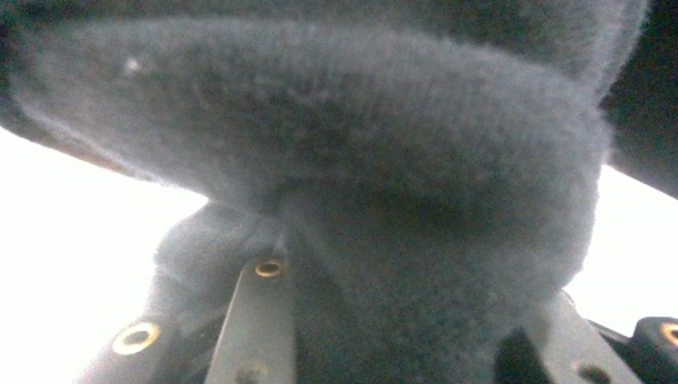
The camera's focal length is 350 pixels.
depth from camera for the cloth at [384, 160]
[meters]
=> 0.059 m
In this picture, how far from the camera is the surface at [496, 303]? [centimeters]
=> 6.1 cm
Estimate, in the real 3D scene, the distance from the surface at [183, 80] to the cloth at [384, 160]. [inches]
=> 1.5 in
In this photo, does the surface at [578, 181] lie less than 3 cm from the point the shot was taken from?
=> no
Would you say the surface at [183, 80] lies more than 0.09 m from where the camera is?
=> no
